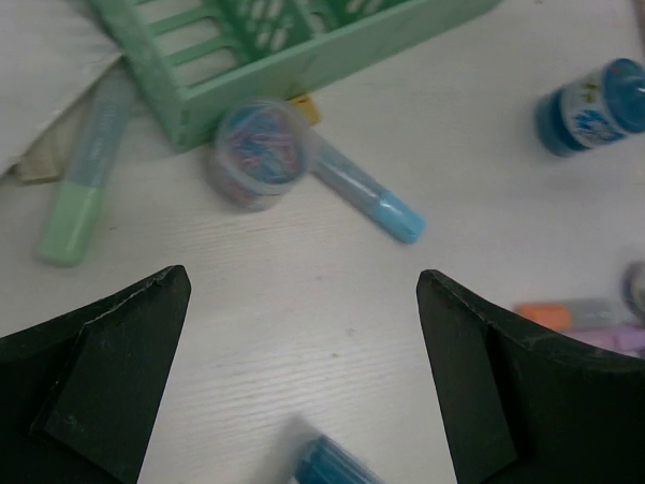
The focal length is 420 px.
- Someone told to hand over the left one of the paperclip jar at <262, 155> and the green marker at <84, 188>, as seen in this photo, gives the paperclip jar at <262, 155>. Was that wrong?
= yes
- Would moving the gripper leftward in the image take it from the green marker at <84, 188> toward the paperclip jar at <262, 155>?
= no
